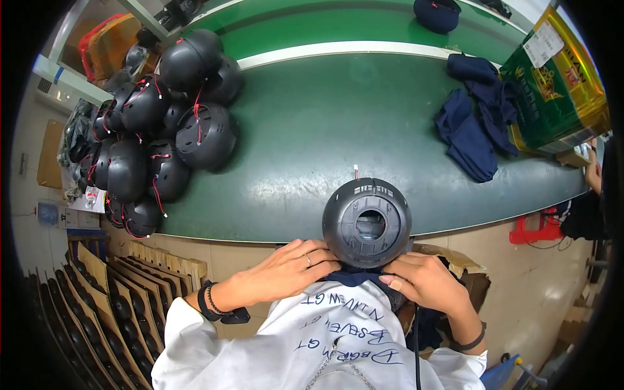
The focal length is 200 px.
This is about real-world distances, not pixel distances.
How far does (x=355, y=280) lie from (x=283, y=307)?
0.180 meters

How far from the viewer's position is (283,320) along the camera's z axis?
337 millimetres

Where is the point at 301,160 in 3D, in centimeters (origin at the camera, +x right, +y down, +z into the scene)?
(-2.5, -4.9, 36.1)

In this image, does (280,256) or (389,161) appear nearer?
(280,256)

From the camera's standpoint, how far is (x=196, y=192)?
0.389 m

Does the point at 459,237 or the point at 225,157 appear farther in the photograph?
the point at 459,237

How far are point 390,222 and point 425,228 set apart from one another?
13.0 cm

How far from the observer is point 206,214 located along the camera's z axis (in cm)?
38.2

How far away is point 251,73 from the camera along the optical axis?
386 mm

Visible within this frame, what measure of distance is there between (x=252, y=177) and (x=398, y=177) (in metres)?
0.273

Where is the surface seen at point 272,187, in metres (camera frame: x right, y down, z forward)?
(-0.078, -0.001, 0.364)

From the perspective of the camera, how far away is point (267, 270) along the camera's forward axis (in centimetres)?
27.4

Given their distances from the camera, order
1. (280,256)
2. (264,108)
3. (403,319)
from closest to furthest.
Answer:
(280,256) < (264,108) < (403,319)

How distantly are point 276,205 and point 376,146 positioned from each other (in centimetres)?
21.0

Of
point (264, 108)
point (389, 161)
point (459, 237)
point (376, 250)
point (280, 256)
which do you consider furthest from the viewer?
point (459, 237)

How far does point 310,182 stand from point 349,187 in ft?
0.327

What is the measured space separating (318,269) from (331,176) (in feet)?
0.525

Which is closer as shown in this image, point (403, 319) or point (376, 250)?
point (376, 250)

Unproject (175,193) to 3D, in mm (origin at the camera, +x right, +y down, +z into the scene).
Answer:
(-311, 14, 368)

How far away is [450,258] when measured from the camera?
1.967ft

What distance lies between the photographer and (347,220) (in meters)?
0.254

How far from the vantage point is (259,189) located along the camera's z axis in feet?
1.202

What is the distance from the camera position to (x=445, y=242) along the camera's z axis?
0.974 meters
